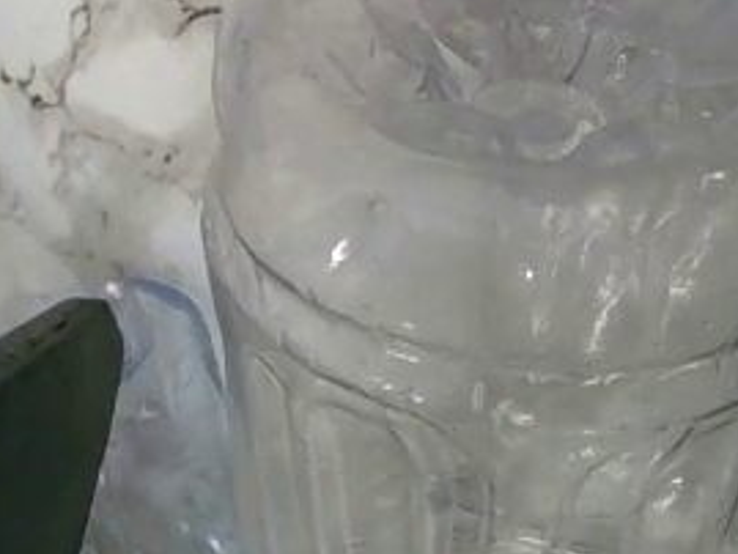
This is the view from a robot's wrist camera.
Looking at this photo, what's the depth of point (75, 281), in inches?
11 inches
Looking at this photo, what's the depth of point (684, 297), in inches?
5 inches
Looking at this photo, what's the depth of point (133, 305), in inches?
10 inches
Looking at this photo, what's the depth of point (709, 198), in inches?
4 inches
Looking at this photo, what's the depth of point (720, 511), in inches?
5 inches
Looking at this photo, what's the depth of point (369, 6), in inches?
6 inches
